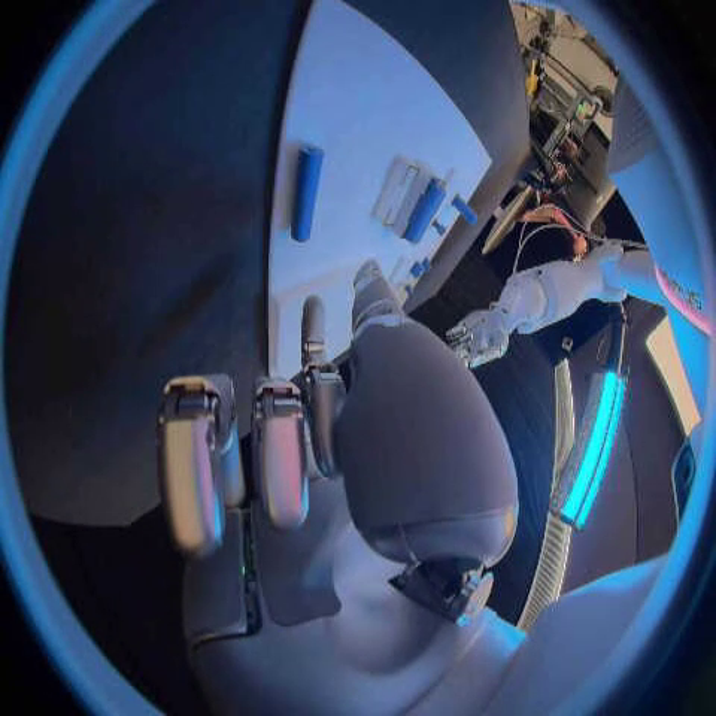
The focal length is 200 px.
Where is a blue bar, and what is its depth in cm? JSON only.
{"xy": [312, 157], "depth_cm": 8.7}
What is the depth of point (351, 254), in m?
0.208
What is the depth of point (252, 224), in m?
0.111
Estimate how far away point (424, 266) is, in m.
0.367
